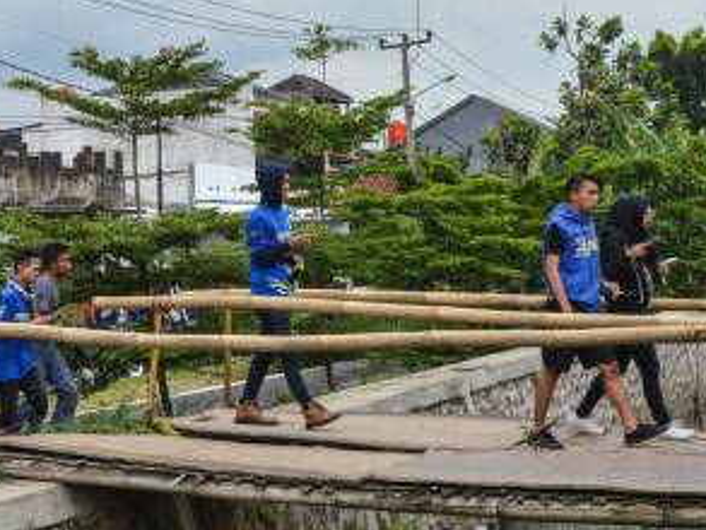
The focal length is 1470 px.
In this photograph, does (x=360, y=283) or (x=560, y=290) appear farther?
(x=360, y=283)

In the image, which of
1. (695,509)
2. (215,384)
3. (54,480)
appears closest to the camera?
(695,509)

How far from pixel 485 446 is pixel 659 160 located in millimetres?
18459

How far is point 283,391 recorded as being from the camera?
17538mm

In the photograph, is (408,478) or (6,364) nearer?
(408,478)

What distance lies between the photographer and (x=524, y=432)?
962cm

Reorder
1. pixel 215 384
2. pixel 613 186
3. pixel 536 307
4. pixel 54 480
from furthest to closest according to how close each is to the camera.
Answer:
pixel 613 186, pixel 215 384, pixel 536 307, pixel 54 480

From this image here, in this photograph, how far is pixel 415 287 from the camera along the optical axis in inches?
796

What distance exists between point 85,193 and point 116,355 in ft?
43.6

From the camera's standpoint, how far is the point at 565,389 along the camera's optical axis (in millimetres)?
17004

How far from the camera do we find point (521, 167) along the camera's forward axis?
33207mm

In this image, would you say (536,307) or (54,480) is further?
(536,307)

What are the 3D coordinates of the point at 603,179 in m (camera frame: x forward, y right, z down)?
(26.43, 4.42, -1.51)

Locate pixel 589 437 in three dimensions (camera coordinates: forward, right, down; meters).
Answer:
(9.45, 1.49, 1.09)

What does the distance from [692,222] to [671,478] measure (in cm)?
2026

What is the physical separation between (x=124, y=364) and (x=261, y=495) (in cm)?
1001

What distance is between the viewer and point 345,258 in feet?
64.7

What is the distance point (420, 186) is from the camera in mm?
22516

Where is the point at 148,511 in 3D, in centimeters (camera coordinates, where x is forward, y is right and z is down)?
(906, -127, 153)

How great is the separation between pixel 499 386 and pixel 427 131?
37.0 m

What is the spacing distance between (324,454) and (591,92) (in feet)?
106

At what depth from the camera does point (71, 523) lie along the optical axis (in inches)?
329

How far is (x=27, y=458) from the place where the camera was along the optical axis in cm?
860
